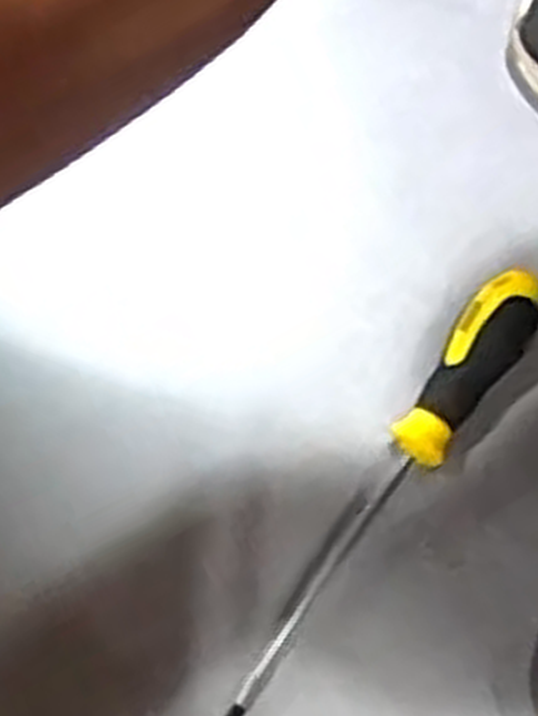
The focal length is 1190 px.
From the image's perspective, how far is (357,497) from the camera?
570 mm

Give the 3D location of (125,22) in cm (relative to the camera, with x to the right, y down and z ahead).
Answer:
(-3.3, -7.7, 26.4)

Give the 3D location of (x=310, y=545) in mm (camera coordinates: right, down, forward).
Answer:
(18, 83, 562)

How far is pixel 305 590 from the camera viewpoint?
1.817 feet

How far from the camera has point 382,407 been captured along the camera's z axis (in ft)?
1.938

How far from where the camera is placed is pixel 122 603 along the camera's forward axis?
55.4cm

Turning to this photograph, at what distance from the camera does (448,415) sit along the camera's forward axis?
56.9 centimetres

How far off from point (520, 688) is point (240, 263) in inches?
9.10

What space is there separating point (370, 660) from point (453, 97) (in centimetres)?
28.4

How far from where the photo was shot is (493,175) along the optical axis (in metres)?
0.617

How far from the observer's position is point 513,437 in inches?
23.18

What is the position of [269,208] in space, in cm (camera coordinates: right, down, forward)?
(0.0, -7.6, 60.7)

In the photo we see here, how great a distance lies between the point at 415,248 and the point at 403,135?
0.200 ft

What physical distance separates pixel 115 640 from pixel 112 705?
1.05 inches

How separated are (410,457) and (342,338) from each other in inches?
2.76

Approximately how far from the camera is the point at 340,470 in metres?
0.577

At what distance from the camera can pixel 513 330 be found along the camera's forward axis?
572 millimetres

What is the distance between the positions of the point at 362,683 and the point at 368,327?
0.164 m
